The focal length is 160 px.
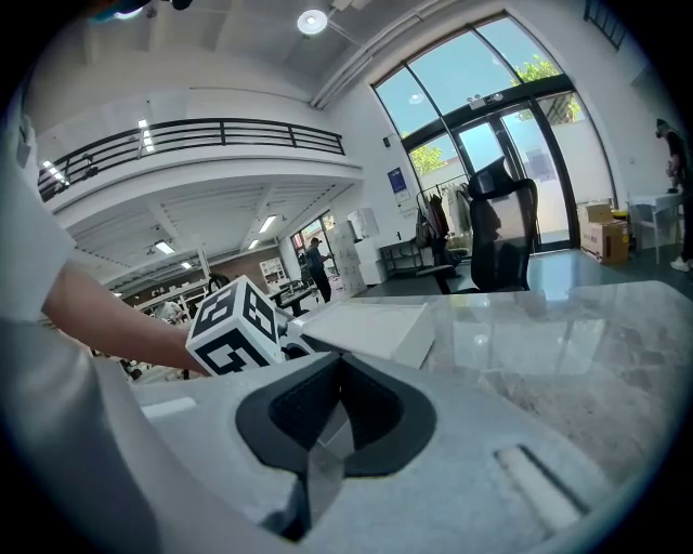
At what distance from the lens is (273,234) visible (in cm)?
498.6

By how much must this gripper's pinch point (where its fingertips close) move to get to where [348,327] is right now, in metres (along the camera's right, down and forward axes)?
(0.017, 0.052, 0.203)

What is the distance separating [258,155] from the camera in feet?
6.194

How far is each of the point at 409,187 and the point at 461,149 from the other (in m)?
1.188

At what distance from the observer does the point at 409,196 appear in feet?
9.356

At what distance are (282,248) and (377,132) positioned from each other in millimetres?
4248

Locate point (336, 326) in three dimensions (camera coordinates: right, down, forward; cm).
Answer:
(-1.4, 10.9, 32.7)

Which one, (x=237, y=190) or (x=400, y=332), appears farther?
(x=237, y=190)

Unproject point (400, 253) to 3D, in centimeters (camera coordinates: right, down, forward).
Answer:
(120.9, -41.8, 334.1)

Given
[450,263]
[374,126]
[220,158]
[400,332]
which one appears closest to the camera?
[400,332]

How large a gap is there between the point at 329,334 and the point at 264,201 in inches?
139.03

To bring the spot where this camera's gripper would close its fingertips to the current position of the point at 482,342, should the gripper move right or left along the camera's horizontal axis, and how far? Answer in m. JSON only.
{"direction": "right", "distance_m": 0.254}

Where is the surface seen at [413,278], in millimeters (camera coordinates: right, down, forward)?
(1362, 101, 3032)

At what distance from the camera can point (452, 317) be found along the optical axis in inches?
13.22

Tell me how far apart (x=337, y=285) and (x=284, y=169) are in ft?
11.594

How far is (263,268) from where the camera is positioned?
4879 millimetres

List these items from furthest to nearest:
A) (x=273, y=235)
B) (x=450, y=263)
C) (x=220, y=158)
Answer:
(x=273, y=235) → (x=450, y=263) → (x=220, y=158)

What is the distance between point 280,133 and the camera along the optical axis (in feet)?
7.913

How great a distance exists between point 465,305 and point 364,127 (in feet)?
13.712

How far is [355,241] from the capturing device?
146.66 inches

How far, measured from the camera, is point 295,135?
8.592ft

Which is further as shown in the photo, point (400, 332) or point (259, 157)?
point (259, 157)

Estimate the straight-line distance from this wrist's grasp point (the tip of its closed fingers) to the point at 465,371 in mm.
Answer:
231

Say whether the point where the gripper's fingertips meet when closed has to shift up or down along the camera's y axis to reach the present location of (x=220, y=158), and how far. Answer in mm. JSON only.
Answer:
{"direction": "up", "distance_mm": 1564}

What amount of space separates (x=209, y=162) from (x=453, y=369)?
2.817 m

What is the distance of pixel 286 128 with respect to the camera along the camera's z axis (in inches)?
97.50

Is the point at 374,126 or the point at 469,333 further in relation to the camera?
the point at 374,126
